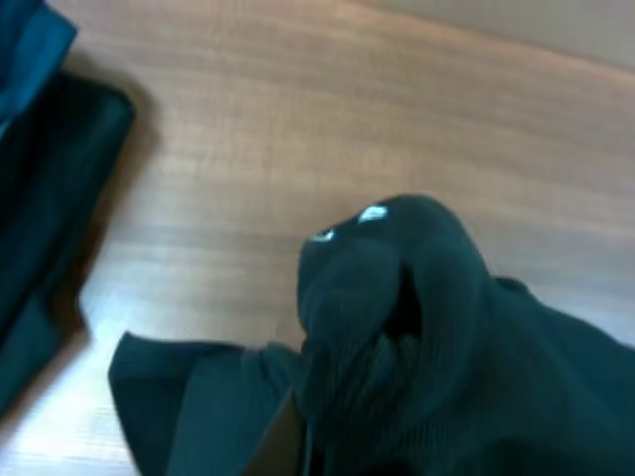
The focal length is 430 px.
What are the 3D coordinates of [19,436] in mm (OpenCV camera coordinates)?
(-178, 119, 259)

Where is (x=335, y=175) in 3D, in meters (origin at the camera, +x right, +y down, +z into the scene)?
(0.014, -0.049, 0.335)

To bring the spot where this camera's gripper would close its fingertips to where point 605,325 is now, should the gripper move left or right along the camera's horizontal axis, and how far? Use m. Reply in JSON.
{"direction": "right", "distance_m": 0.232}

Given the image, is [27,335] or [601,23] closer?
[27,335]

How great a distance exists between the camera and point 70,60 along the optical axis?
325mm

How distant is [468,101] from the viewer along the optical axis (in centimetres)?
37.2

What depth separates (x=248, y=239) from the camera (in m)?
0.311

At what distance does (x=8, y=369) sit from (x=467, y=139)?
14.14 inches

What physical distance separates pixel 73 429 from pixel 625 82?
54.4cm

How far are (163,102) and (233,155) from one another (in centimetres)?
6.7

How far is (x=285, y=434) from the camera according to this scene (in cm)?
6.5

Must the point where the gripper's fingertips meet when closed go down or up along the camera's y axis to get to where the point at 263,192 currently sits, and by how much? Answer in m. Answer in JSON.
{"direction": "up", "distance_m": 0.068}

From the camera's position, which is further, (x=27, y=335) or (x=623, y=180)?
(x=623, y=180)

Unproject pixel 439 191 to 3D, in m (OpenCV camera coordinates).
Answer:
(0.099, -0.038, 0.345)

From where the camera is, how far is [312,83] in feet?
1.155

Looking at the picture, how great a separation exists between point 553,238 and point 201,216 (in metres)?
0.284

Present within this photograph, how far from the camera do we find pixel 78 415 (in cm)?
26.7

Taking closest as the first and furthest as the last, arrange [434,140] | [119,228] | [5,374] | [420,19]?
[5,374]
[119,228]
[434,140]
[420,19]

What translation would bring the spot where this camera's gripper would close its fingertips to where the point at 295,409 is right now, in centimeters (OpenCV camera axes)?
(-0.6, -0.4, -2.1)

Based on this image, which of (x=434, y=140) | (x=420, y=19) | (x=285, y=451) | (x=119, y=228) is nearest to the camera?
(x=285, y=451)

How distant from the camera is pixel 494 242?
1.120 ft

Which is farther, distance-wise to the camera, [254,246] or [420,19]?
[420,19]

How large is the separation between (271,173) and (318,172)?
0.036 metres

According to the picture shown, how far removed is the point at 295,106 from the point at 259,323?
17.2cm

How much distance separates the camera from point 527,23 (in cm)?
37.4

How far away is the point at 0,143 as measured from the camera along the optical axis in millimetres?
244

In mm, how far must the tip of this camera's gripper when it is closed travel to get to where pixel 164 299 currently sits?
223
